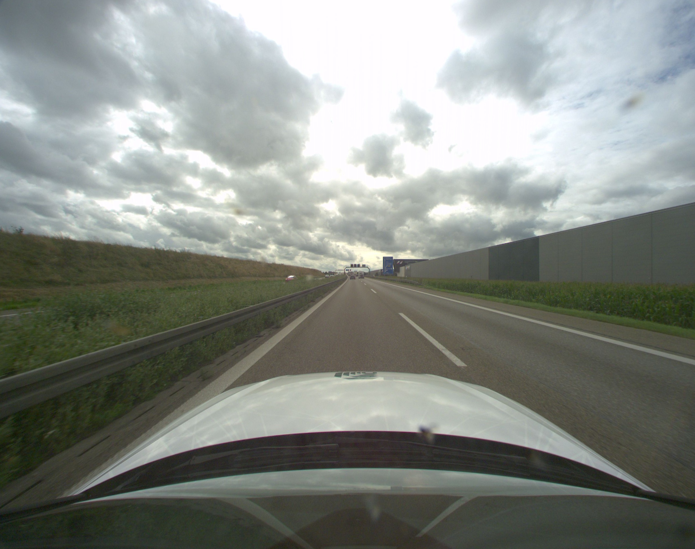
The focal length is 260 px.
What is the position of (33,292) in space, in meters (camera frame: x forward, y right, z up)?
(17.88, -21.95, -1.34)

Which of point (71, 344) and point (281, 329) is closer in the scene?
point (71, 344)

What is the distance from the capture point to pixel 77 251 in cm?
2493

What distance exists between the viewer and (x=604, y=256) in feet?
195

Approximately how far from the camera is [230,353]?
5.36 meters

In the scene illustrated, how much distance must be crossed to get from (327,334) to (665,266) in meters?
70.6

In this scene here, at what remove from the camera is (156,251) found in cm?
3621

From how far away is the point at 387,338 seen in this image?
6235 millimetres

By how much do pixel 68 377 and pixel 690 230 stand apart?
73.4 m

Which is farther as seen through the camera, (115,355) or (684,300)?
(684,300)

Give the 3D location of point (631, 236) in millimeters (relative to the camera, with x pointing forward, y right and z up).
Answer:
(53193, 56990, 7292)

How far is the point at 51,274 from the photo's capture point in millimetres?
20241

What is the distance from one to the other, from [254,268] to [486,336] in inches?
2555

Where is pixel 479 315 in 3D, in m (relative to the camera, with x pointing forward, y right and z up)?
(9.37, 4.57, -1.53)

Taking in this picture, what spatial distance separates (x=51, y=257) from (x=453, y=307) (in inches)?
1257

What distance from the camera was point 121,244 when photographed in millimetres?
32169

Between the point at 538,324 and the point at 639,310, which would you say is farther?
the point at 639,310

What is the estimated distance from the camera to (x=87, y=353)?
9.25ft

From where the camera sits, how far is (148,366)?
3.38m

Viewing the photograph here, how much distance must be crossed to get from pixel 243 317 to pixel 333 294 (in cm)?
1495

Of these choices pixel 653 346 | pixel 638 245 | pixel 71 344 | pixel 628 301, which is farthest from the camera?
pixel 638 245

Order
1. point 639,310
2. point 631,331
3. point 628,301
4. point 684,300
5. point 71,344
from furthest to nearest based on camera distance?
1. point 628,301
2. point 639,310
3. point 684,300
4. point 631,331
5. point 71,344

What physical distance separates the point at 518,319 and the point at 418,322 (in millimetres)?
3370
